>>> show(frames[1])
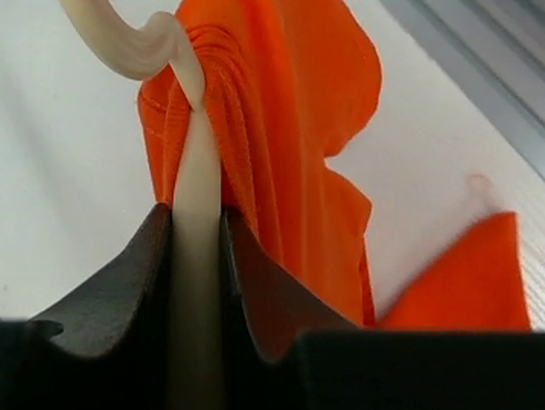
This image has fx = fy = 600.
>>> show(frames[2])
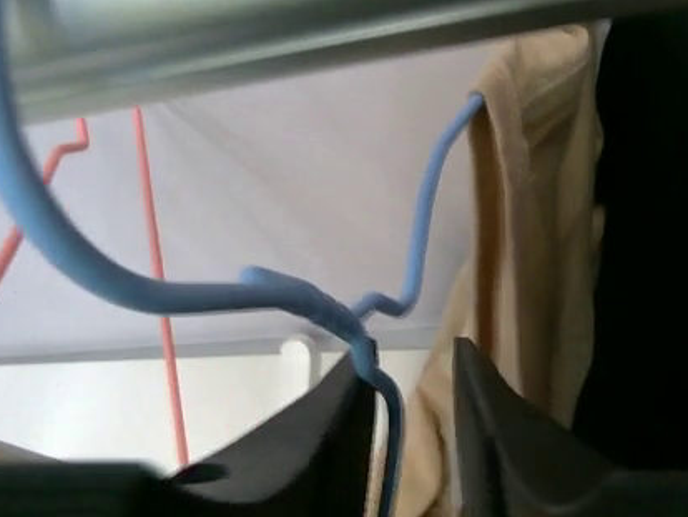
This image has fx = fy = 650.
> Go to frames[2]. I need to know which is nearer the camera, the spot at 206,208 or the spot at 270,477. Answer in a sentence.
It looks like the spot at 270,477 is nearer.
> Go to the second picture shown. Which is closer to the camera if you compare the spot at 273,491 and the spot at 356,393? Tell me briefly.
Looks like the spot at 273,491.
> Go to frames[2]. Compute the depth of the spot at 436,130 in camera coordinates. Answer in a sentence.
I'd estimate 14.7 inches.
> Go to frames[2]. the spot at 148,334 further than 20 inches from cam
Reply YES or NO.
YES
